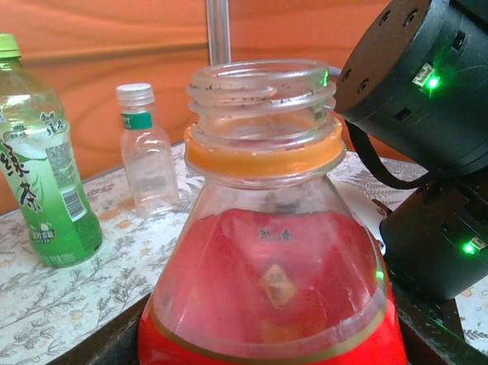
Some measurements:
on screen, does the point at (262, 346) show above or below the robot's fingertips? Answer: In the photo, the point at (262, 346) is below the robot's fingertips.
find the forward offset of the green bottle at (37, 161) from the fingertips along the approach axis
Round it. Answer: Looks like 20cm.
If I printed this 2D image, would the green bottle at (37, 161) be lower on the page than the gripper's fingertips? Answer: No.
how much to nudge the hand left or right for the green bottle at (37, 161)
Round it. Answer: 21cm left, more or less.
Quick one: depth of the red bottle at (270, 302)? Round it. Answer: I'd say 6cm.
